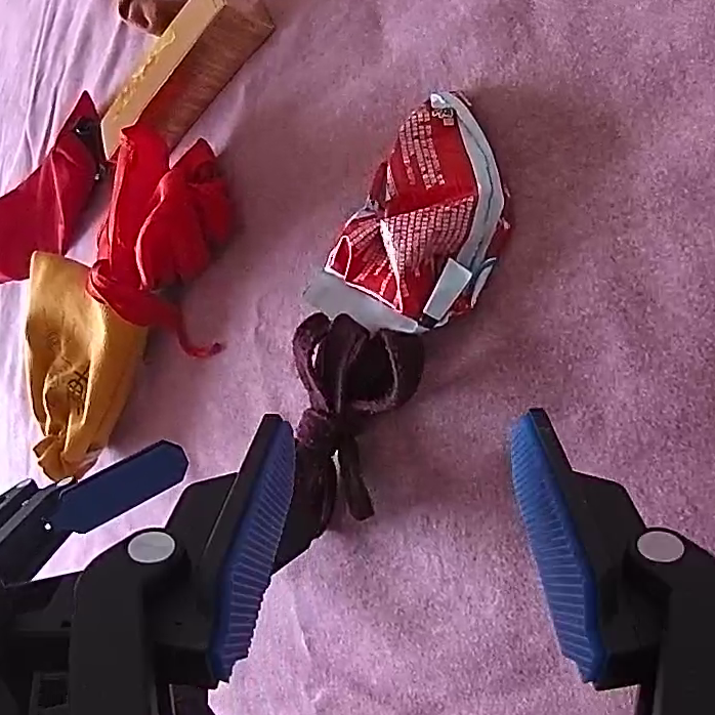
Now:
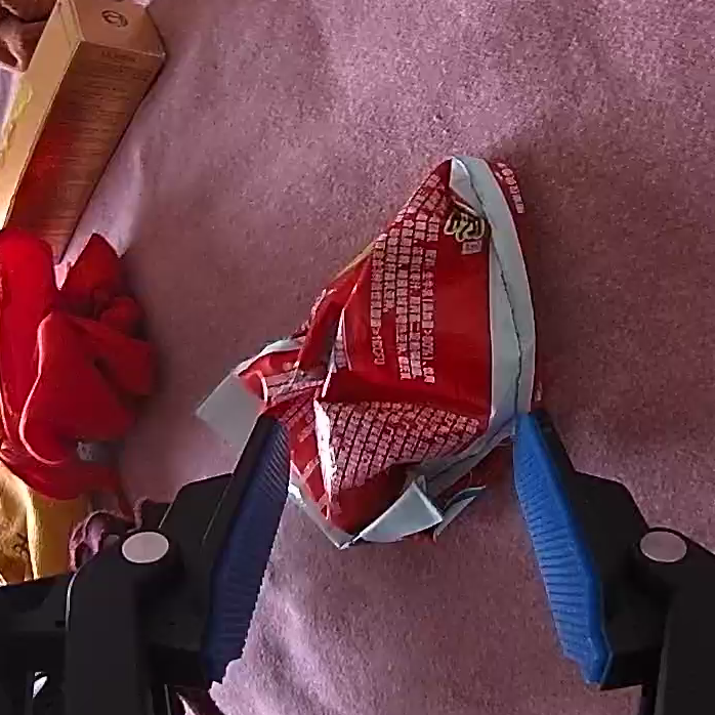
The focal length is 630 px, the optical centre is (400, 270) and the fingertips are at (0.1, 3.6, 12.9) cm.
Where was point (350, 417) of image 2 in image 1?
[402, 221]
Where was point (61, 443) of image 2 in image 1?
[153, 270]
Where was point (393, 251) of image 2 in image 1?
[408, 128]
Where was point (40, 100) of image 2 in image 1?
[183, 41]
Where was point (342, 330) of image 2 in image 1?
[390, 176]
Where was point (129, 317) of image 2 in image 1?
[222, 185]
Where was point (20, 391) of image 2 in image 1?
[131, 228]
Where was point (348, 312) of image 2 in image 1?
[392, 166]
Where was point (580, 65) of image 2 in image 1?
[519, 35]
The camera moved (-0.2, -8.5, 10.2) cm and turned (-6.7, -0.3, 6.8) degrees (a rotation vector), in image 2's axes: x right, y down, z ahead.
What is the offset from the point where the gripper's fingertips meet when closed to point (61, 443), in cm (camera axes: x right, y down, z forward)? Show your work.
Match in image 1: (153, 270)
Lens distortion: too large to triangulate
Depth ≈ 18.7 cm
Right of the camera ≈ -11.5 cm
Down from the camera ≈ 5.9 cm
Offset = (right, down, depth) - fingertips = (-11.5, 5.9, 18.7) - (0.1, 3.6, 12.9) = (-11.6, 2.3, 5.8) cm
If I closed now, would that point be between the fingertips? no
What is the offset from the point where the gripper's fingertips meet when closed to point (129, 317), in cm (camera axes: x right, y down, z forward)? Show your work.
Match in image 1: (222, 185)
Lens distortion: large, but it mostly cancels out here
With the camera's turn undone = (222, 185) rotated by (6.7, 0.3, -6.8) degrees = (208, 131)
Shift in y = 131 - 317 = -186 px
Pixels from centre = 131 - 270 = -139 px
Depth = (focal length × move down - pixels from centre × move ahead) / shift = (630 × (-8.5) - (-139) × 10.2) / (-186) = (-5355 - (-1417.8)) / (-186) = -3937.2 / (-186) = 21.2 cm
Right of the camera ≈ -9.8 cm
Down from the camera ≈ 1.7 cm
Offset = (right, down, depth) - fingertips = (-9.8, 1.7, 21.2) - (0.1, 3.6, 12.9) = (-9.9, -1.9, 8.3) cm
If I closed now, would that point be between the fingertips? no
